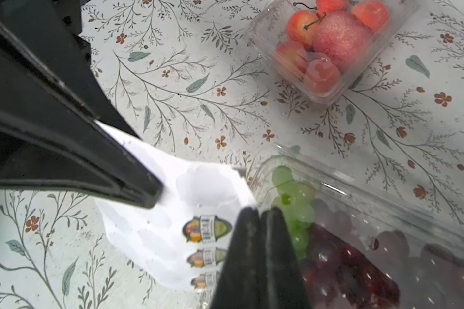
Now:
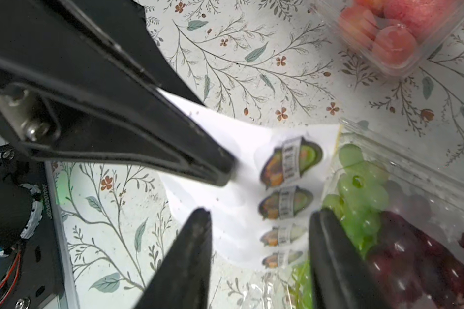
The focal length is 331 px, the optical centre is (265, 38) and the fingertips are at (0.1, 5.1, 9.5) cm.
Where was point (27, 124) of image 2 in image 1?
out of view
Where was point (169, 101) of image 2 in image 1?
[105, 132]
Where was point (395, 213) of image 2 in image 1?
[320, 227]
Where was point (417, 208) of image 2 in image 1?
[341, 223]
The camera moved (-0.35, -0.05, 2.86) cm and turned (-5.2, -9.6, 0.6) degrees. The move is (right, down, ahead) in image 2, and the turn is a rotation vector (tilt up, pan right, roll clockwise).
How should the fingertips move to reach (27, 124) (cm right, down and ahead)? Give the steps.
In image 1: out of view, so can't triangulate
Depth ≈ 10.6 cm
Right of the camera ≈ -7.6 cm
Down from the camera ≈ 2.6 cm
From the fingertips = (right, down, depth) - fingertips = (-7.6, 2.6, 10.6) - (0.1, 5.1, 9.5) = (-7.7, -2.5, 1.1) cm
Between the fingers? no
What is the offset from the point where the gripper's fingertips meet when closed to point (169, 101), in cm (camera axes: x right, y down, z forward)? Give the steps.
In image 1: (105, 132)
Lens distortion: small, but non-square pixels can throw off triangulation
Depth ≈ 9.4 cm
Right of the camera = (x - centre x) · depth / focal length = (169 - 265) · 9.4 / 331 = -2.7 cm
Down from the camera = (y - centre y) · depth / focal length = (101 - 38) · 9.4 / 331 = 1.8 cm
From the fingertips = (right, down, depth) - fingertips = (-2.7, 1.8, 9.4) - (0.1, 5.1, 9.5) = (-2.8, -3.3, -0.1) cm
Between the fingers? no
